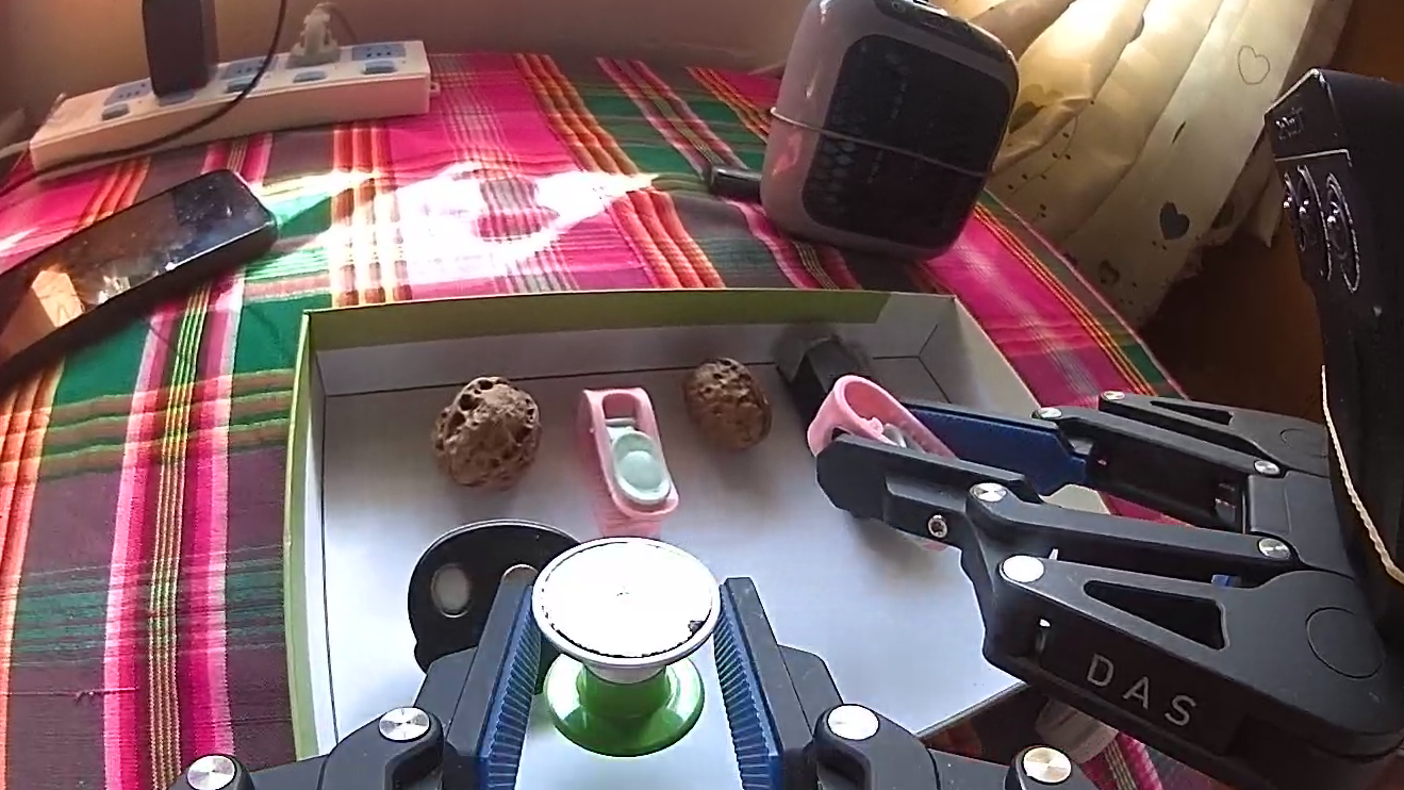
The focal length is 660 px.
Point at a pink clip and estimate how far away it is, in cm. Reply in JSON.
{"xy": [614, 421], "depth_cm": 18.4}
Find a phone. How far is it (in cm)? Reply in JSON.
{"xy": [200, 228], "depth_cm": 22.0}
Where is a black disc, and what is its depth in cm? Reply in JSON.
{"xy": [484, 550], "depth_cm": 14.2}
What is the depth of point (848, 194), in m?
0.278
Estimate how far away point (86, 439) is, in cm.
16.1
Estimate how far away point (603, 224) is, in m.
0.283
